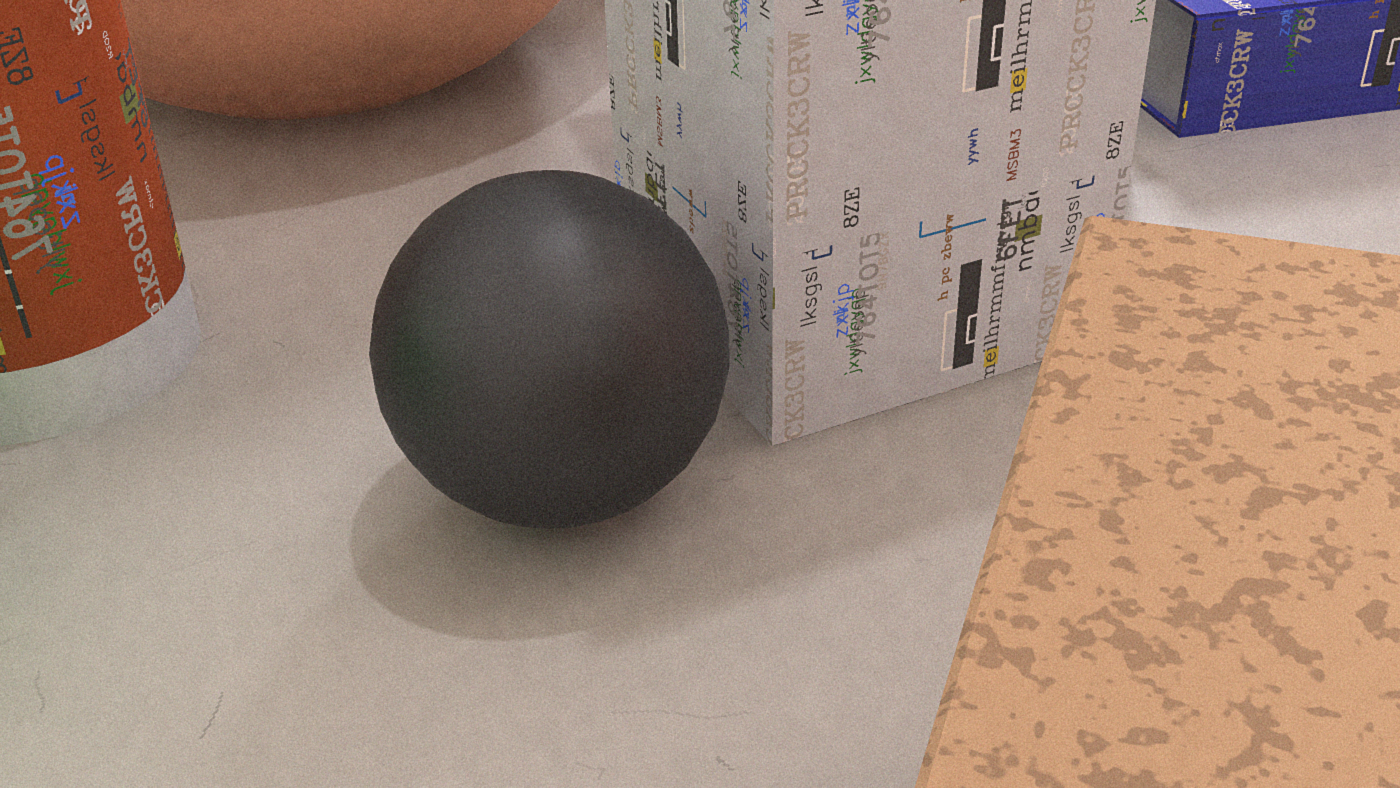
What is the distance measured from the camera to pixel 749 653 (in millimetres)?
222

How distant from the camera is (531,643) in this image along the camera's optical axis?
224mm

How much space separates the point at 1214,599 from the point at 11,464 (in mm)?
224

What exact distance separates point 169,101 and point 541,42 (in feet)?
0.355

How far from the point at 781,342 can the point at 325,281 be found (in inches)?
4.53

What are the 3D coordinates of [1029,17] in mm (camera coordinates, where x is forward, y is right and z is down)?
(242, 53, -61)

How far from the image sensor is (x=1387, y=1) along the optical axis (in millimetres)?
361

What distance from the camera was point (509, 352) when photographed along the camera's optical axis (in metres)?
0.211

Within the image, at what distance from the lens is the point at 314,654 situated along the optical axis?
22.4cm

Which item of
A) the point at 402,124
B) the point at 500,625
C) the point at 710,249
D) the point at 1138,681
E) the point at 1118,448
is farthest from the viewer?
the point at 402,124

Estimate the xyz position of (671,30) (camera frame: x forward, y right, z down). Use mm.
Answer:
(255, -5, -62)

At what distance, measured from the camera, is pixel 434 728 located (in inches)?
8.29

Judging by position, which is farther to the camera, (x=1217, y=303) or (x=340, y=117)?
(x=340, y=117)

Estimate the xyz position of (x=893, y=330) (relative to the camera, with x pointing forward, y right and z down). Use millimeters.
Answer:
(263, 34, -11)

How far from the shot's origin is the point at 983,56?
9.52 inches

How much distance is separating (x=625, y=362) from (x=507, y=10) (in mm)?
177

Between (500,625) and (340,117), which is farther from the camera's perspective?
(340,117)

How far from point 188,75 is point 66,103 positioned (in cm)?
10.5

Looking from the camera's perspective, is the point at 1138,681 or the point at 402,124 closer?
the point at 1138,681

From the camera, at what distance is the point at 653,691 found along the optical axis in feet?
0.707

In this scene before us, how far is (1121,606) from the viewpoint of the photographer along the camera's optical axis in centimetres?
10.8

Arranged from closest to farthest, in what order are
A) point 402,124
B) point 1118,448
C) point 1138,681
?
point 1138,681 < point 1118,448 < point 402,124

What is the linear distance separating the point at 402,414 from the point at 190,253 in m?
0.131
